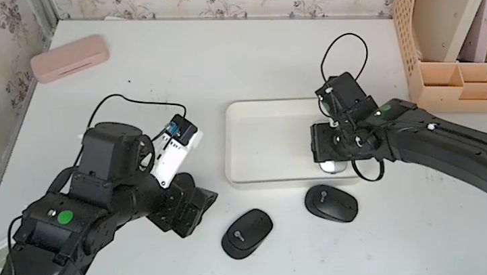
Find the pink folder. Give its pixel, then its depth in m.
(477, 47), 1.003 m
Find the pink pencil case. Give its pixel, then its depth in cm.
(59, 61), 111.5 cm
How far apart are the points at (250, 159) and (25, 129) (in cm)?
48.0
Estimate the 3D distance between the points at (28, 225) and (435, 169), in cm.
46.9
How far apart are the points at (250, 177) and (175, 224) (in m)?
0.30
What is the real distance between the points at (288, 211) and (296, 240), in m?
0.05
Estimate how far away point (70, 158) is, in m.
0.57
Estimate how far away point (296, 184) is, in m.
0.93
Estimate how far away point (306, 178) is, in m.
0.94
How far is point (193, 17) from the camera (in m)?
1.26
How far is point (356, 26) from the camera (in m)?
1.23
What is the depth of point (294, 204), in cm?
91.7
